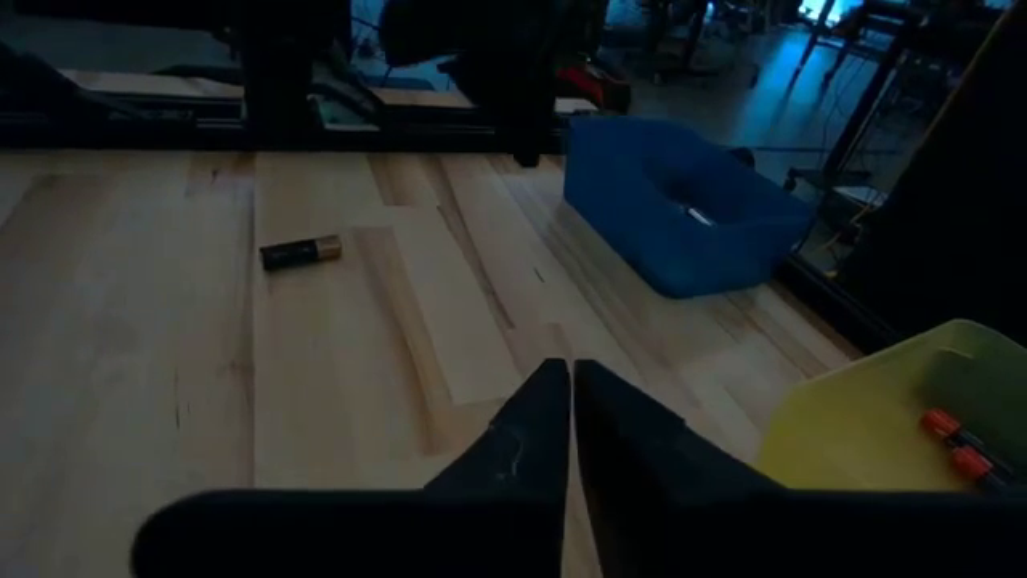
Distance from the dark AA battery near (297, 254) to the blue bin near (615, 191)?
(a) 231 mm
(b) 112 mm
(a) 231 mm
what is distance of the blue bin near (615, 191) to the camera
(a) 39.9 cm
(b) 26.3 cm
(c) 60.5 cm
(a) 39.9 cm
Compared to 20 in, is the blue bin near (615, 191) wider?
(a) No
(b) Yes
(a) No
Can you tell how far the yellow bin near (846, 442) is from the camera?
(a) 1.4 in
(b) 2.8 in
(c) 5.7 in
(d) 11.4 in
(d) 11.4 in
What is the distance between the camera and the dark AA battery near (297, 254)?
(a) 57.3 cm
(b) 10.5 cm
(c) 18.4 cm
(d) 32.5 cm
(d) 32.5 cm
